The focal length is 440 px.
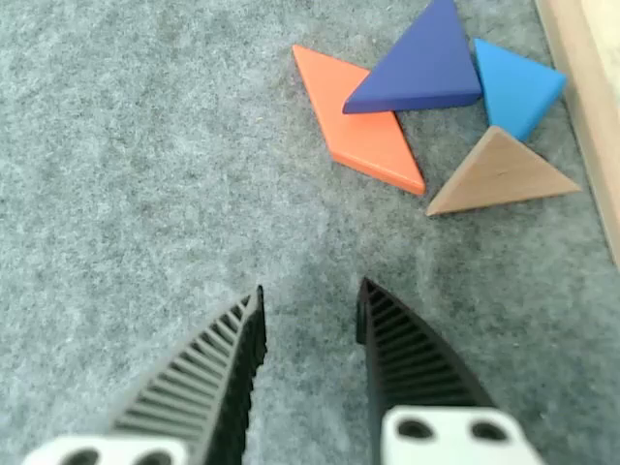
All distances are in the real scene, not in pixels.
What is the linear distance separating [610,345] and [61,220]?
0.598ft

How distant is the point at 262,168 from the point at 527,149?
0.084 meters

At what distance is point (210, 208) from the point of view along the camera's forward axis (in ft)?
0.503

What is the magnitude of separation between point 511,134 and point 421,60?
0.124ft

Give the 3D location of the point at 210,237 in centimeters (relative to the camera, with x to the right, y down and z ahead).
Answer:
(-3.1, 0.4, 15.1)

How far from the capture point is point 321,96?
0.152 metres

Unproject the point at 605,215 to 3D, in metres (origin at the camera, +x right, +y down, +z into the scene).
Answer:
(0.092, -0.004, 0.133)

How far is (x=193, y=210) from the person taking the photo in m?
0.154

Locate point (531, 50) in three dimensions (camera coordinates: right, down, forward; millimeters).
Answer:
(80, -61, 152)

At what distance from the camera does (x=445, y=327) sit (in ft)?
0.448

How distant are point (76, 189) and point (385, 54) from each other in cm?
12.1

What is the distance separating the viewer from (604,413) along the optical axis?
5.00 inches

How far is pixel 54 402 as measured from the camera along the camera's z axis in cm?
14.7

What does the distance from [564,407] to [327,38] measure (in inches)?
5.56

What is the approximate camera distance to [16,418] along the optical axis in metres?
0.148

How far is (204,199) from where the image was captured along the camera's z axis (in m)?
0.154

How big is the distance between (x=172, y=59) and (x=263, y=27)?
3.6cm

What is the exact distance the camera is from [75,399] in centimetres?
14.7
